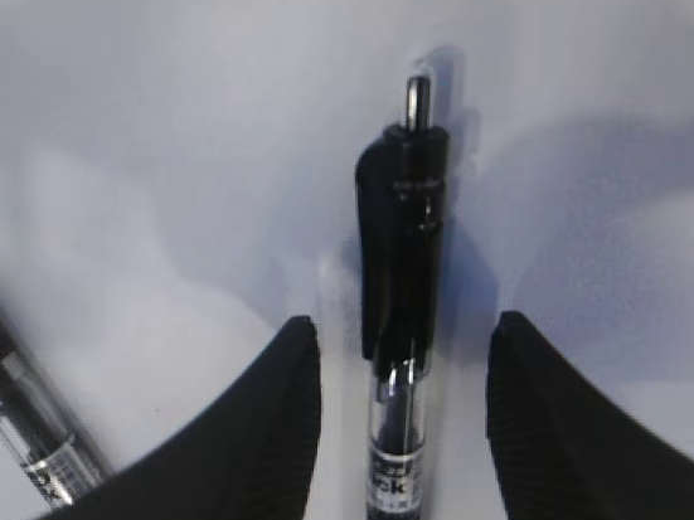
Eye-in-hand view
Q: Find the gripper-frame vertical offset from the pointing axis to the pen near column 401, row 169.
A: A correction of 3.5 cm up.
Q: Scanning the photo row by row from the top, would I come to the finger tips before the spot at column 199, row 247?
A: No.
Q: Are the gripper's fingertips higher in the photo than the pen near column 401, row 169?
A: No.
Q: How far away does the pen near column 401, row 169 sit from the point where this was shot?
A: Roughly 10.4 cm.
